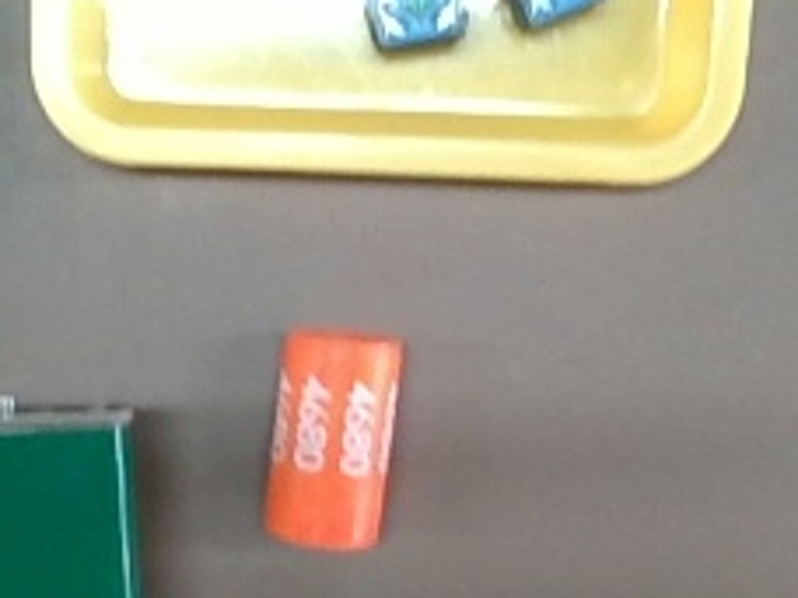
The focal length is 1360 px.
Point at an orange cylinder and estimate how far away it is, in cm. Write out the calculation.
Position in the image: (341, 372)
Endpoints: (318, 548), (345, 333)
Size in the image = sqrt((345 - 318)**2 + (548 - 333)**2) = 217 px
Real size ~ 8.5 cm
Depth = focal length * real size / size in the image = 1360 * 8.5 / 217 = 53.3 cm
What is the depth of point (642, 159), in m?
0.512
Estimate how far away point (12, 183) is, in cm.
54.0
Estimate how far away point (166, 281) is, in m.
0.547
